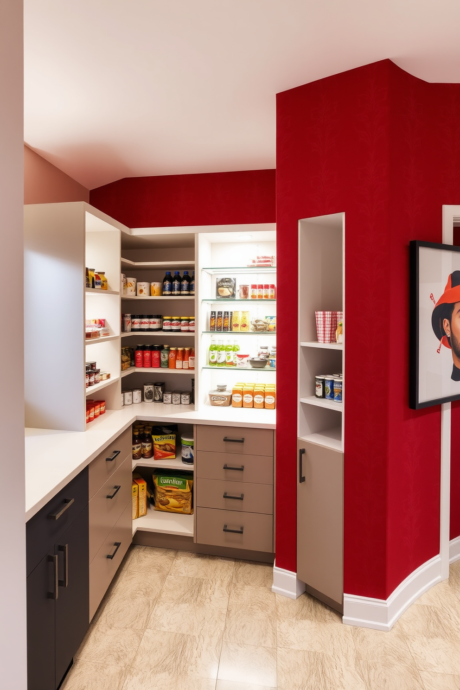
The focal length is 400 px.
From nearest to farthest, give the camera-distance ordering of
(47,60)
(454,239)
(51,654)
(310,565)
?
1. (51,654)
2. (47,60)
3. (310,565)
4. (454,239)

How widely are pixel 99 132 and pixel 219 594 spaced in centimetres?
283

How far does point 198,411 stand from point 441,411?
4.88ft

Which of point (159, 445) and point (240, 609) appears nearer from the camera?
point (240, 609)

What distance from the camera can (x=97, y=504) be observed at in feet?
6.48

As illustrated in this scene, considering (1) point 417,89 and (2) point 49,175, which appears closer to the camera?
(1) point 417,89

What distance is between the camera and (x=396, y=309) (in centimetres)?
194

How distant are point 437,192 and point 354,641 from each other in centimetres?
229

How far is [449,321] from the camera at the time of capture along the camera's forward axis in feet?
7.14

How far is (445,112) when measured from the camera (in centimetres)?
213

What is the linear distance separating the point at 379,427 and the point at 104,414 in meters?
1.73

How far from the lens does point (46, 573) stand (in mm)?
1483

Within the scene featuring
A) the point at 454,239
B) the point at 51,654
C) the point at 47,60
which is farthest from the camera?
the point at 454,239

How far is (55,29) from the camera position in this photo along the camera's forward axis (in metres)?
1.61

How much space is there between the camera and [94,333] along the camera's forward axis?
2.42 m

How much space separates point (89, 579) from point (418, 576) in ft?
5.66

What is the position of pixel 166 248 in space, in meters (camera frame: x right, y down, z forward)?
(-0.51, -0.78, 3.22)

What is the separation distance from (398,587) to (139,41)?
9.42ft

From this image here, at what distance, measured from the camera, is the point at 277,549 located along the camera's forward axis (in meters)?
2.26

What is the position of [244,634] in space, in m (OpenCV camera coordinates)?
(0.07, 1.41, 1.93)

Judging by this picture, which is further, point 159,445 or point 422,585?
point 159,445

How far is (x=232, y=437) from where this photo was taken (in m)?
2.47

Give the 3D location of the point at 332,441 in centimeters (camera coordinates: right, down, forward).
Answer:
(54, 51, 210)
